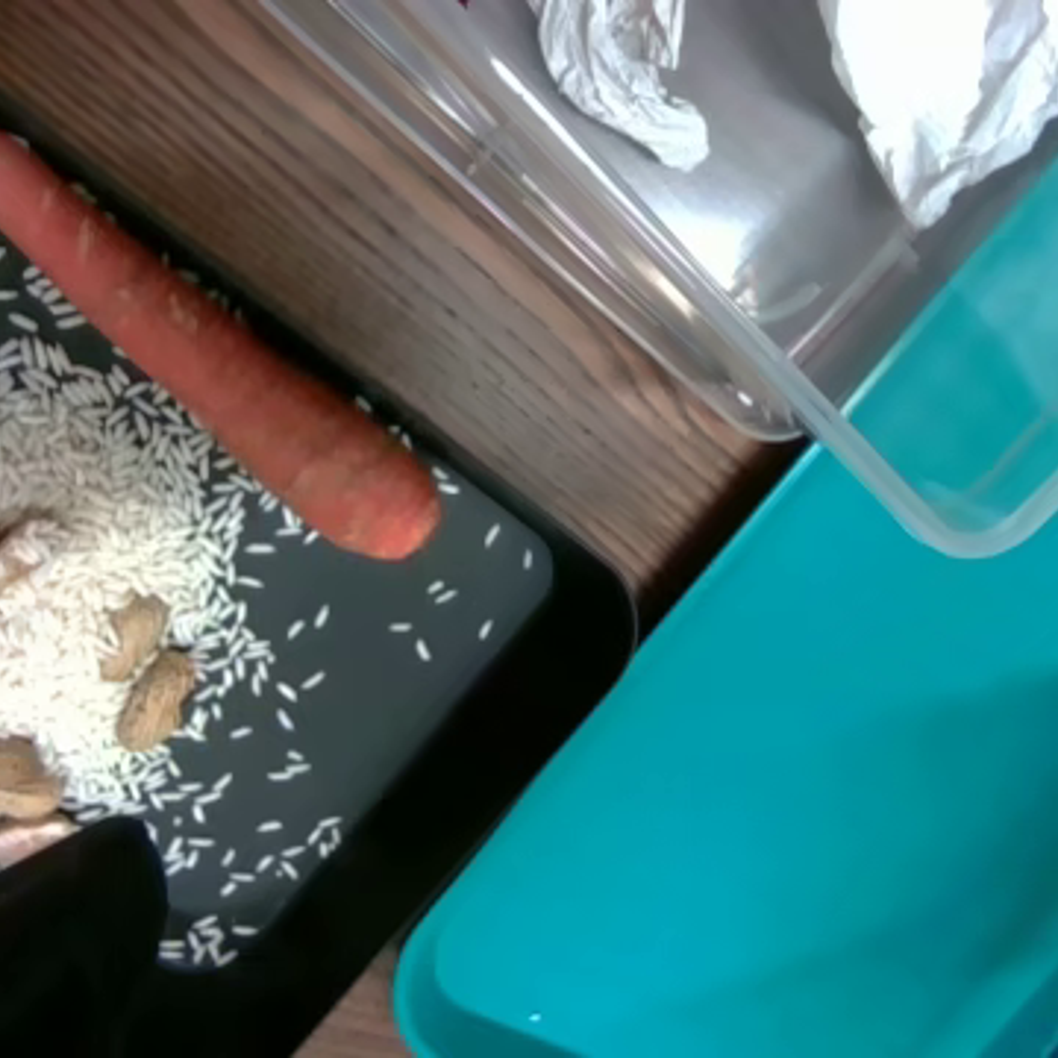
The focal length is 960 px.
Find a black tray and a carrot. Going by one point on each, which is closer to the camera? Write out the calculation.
Black tray: pixel (533, 592), depth ≈ 27.1 cm
Carrot: pixel (180, 339), depth ≈ 20.3 cm
Depths: 20.3 < 27.1
Closer to the camera: carrot
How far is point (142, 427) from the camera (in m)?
0.221
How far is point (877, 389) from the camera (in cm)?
28.2
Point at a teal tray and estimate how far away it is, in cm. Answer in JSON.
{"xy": [1000, 739], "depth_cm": 35.7}
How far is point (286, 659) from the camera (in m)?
0.252
